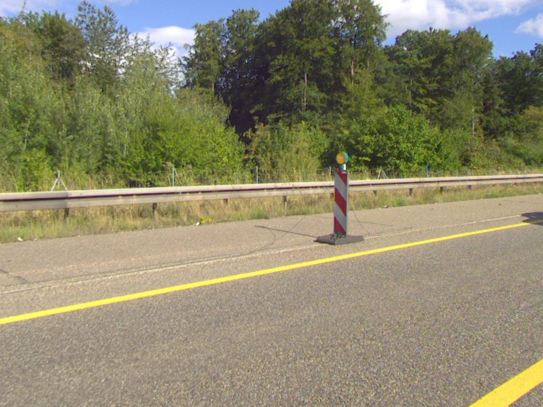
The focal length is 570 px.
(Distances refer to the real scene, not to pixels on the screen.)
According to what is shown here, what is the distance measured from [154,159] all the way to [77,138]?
6.52 metres

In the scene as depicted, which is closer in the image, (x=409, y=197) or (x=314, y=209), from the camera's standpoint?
(x=314, y=209)

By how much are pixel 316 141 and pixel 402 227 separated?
61.2ft

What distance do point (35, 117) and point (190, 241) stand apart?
771 inches

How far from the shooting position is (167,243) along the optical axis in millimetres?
9005

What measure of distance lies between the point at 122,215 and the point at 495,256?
664cm

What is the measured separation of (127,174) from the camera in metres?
21.6

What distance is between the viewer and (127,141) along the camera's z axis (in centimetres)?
2570

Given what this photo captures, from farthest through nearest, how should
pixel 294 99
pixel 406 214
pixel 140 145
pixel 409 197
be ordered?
pixel 294 99
pixel 140 145
pixel 409 197
pixel 406 214

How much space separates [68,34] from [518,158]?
38.0 m

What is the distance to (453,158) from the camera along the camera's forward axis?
33.6 meters

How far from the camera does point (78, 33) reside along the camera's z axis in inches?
2013

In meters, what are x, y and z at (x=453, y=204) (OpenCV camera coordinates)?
(5.16, 0.01, 17.04)

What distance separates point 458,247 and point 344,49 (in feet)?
238

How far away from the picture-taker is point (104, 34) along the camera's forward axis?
52.1 meters

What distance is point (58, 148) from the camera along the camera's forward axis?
993 inches

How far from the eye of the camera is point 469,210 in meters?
15.7

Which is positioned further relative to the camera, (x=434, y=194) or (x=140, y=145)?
(x=140, y=145)

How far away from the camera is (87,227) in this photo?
10.1 meters

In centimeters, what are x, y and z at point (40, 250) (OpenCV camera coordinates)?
(-336, 67, 810)

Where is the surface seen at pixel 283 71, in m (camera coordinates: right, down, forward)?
(1.64, -17.25, 77.08)

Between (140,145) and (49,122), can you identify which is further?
(49,122)

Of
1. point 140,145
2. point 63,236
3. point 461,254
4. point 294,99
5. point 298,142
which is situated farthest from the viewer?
point 294,99
